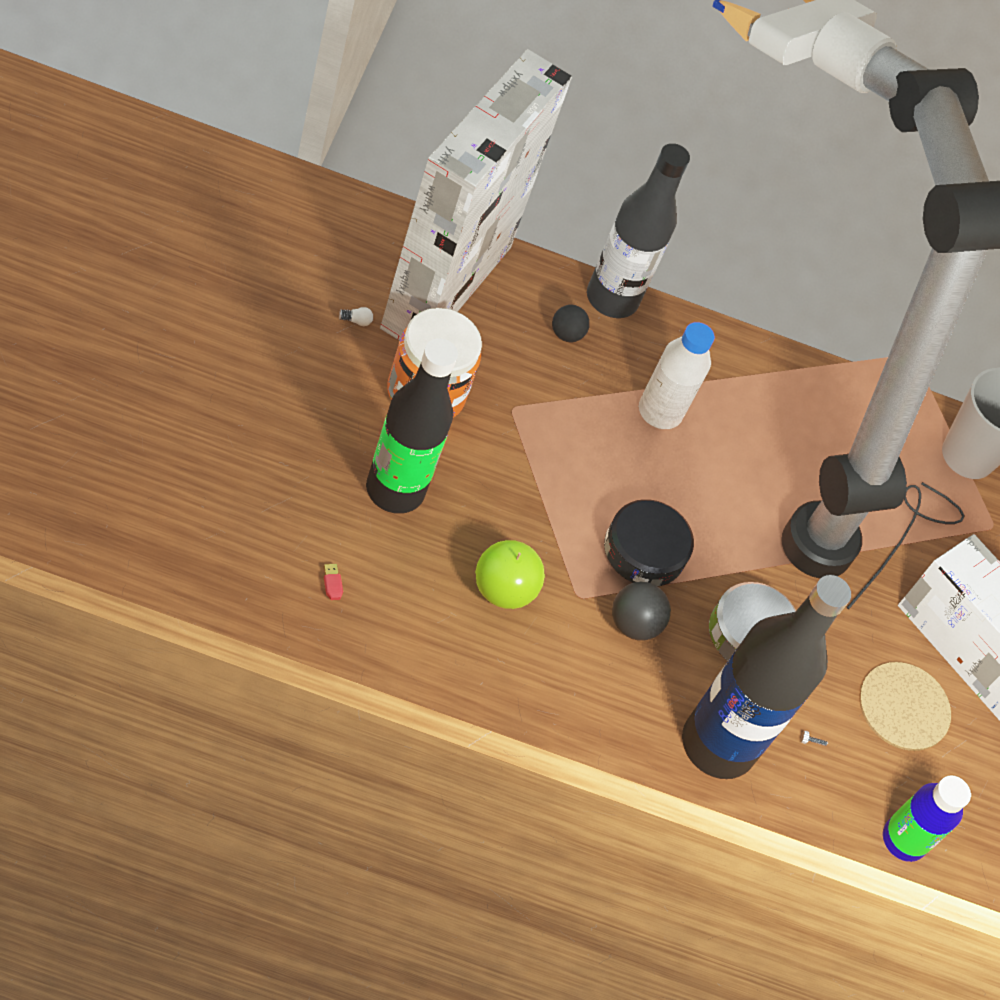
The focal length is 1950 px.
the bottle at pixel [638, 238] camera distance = 2.0 m
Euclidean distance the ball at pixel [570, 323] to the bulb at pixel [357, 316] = 0.2 m
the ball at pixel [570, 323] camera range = 2.0 m
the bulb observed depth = 2.0 m
